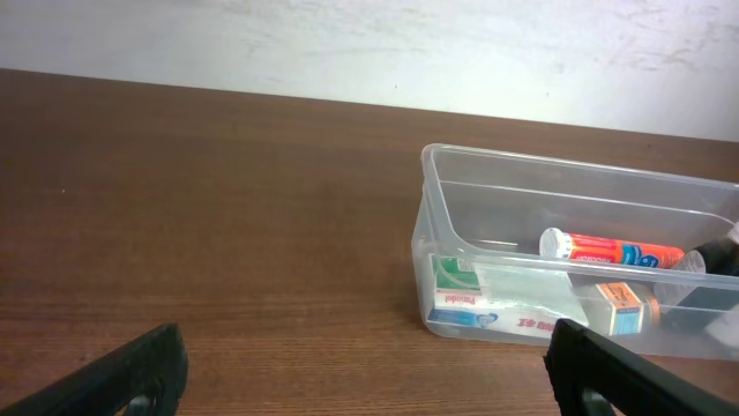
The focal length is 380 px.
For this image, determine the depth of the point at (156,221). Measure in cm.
Looks like 34 centimetres.
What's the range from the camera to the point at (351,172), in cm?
About 45 centimetres from the camera.
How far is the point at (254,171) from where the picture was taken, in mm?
Close to 419 millimetres.
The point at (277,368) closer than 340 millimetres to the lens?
Yes.
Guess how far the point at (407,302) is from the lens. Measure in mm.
Maybe 309 millimetres.
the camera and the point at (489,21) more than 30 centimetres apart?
Yes.
